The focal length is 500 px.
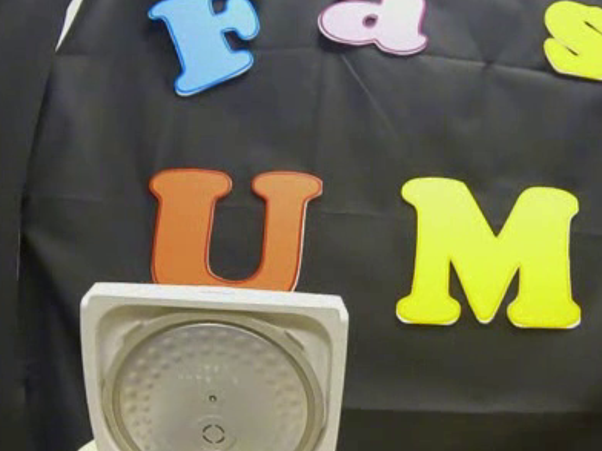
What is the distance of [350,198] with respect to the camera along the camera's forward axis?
0.907 metres

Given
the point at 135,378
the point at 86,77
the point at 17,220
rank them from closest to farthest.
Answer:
the point at 135,378 → the point at 17,220 → the point at 86,77

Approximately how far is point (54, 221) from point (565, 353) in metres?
1.026

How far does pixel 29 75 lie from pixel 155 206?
43.5cm

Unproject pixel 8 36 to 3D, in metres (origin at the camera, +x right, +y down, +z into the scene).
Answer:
(-0.601, -0.461, 0.794)

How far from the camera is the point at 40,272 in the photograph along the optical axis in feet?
2.849

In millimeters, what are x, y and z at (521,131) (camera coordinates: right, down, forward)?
(432, -231, 901)

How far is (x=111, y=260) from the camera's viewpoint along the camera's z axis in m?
0.882

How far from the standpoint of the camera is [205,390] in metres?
0.404

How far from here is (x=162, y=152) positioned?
94.6 cm

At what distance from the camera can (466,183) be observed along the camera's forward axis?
88.8 centimetres

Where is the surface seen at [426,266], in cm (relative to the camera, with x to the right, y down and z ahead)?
(22.5, 8.1, 85.9)

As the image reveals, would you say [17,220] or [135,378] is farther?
[17,220]

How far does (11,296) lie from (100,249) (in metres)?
0.208

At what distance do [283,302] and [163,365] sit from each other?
0.124 m

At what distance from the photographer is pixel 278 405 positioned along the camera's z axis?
0.409 meters

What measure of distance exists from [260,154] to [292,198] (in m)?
0.122

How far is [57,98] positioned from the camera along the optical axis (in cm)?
94.6

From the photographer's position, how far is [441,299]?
0.840 meters

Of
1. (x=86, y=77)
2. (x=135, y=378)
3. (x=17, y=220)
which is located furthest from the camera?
(x=86, y=77)

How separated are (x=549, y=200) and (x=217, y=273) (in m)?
0.653

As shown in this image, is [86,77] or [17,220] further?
[86,77]

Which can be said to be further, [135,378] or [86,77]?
[86,77]
